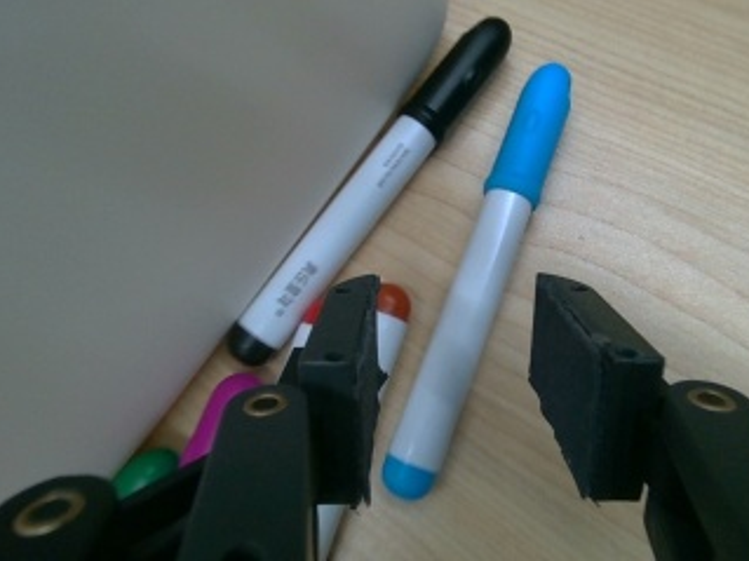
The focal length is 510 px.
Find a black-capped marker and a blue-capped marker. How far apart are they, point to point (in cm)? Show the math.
Black-capped marker: pixel (372, 195), depth ≈ 15.3 cm
Blue-capped marker: pixel (480, 266), depth ≈ 14.3 cm
Difference across the image ≈ 3.8 cm
Depth difference = 15.3 - 14.3 = 1.0 cm
Straight-line distance = sqrt(difference across the image^2 + depth difference^2) = sqrt(3.8^2 + 1.0^2) = 3.9 cm
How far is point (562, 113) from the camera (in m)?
0.154
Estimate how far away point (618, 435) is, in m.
0.073
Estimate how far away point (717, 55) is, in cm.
16.7
